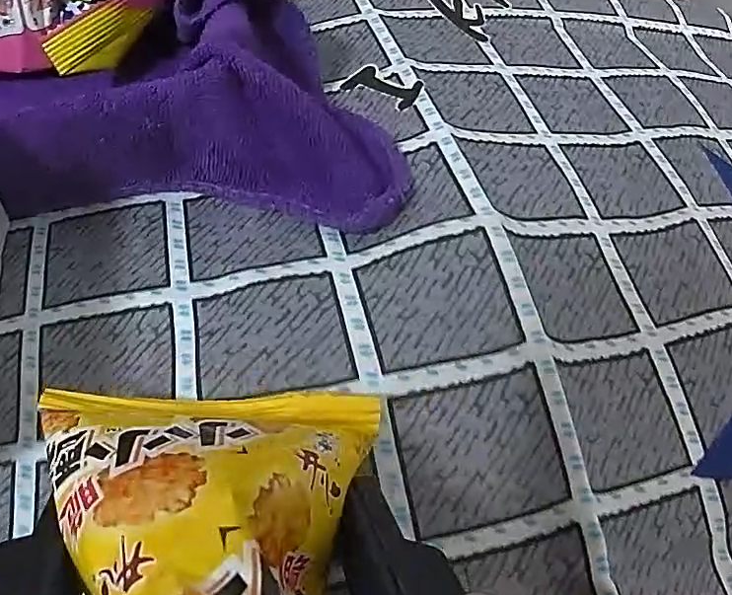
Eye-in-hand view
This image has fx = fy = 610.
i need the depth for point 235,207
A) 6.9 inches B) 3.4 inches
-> A)
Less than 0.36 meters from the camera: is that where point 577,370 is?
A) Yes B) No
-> A)
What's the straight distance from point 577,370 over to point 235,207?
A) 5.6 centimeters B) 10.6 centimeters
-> B)
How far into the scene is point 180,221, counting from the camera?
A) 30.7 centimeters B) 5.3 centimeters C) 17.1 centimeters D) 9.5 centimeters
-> C)
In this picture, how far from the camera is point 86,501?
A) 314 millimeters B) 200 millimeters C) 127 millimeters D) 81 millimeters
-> D)
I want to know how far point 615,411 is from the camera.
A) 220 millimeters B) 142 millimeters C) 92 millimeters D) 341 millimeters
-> B)
